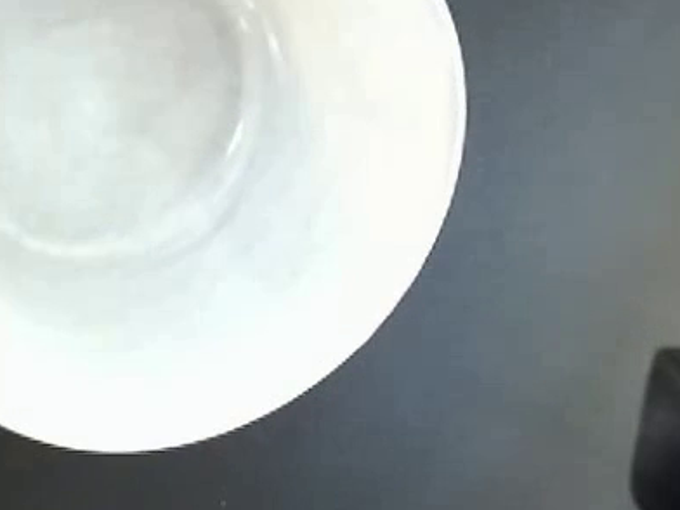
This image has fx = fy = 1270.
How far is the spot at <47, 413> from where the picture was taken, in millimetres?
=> 360 millimetres
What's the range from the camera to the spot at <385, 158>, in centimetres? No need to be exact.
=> 38 centimetres
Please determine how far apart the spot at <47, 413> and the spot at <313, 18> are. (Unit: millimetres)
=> 139 millimetres
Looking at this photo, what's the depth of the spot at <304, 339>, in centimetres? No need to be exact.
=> 40 centimetres
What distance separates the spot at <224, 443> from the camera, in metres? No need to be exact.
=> 0.48 metres
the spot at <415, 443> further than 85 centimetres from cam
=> no
